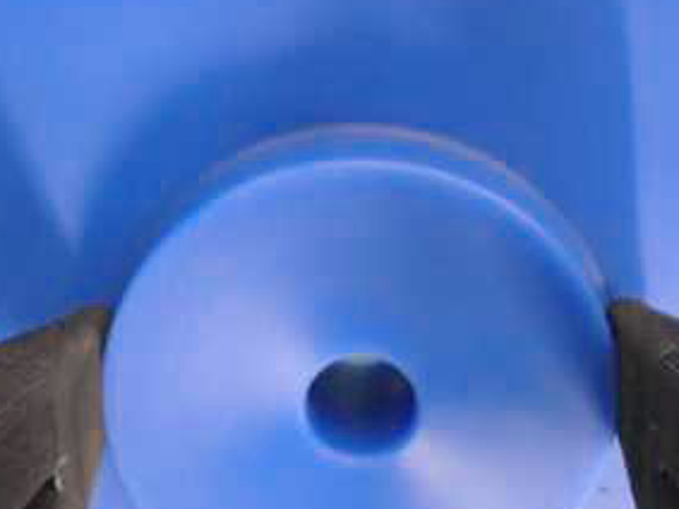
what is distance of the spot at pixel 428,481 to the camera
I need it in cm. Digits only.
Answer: 16.1
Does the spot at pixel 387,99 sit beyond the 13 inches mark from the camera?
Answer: No.
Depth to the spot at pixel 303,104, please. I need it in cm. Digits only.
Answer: 16.4
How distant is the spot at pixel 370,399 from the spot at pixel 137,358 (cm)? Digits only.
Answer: 2.6
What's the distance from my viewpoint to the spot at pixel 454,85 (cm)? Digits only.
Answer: 16.3
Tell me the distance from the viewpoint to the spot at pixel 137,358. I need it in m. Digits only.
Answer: 0.157
